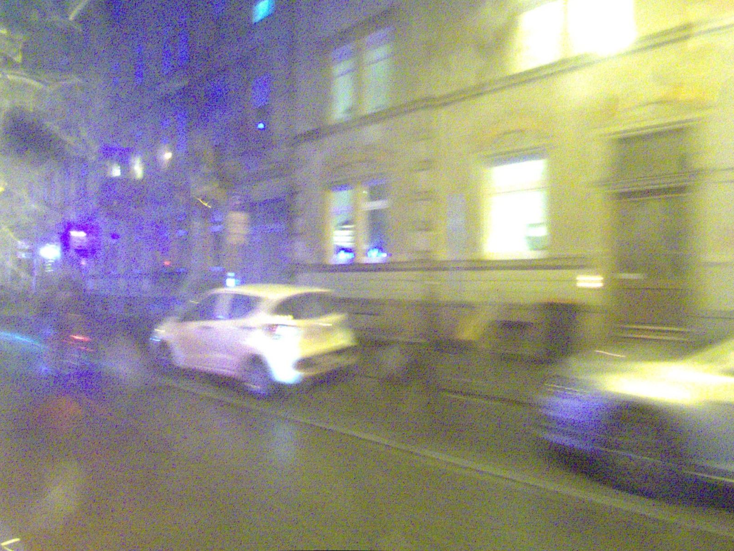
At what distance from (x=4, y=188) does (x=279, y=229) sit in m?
28.5

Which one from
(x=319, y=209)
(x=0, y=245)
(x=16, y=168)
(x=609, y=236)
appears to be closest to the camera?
(x=609, y=236)

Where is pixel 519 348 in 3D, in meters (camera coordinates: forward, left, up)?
(8.60, -2.77, -1.29)

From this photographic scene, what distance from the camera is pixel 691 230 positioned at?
7.31m

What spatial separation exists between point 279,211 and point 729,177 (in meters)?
9.82

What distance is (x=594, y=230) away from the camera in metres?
7.96

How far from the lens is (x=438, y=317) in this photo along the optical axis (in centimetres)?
959

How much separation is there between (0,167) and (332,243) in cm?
3233

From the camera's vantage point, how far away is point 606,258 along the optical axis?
7889 mm

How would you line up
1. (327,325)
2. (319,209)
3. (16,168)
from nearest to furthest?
(327,325) < (319,209) < (16,168)

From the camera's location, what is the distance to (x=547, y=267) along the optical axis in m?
8.36

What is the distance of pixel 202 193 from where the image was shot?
13.7 meters

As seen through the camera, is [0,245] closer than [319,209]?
No

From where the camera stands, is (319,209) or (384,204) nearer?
(384,204)

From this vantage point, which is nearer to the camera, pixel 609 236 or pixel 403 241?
pixel 609 236

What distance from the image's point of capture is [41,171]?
2537 centimetres

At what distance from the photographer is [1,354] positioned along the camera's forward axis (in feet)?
30.7

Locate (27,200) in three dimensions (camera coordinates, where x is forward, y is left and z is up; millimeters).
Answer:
(26803, 20870, 4486)

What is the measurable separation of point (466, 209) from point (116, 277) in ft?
52.1

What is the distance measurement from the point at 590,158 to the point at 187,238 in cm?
1251

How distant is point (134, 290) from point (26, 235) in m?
13.4

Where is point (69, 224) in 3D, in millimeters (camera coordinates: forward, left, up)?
(22299, 15095, 2497)

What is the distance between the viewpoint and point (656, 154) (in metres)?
10.3
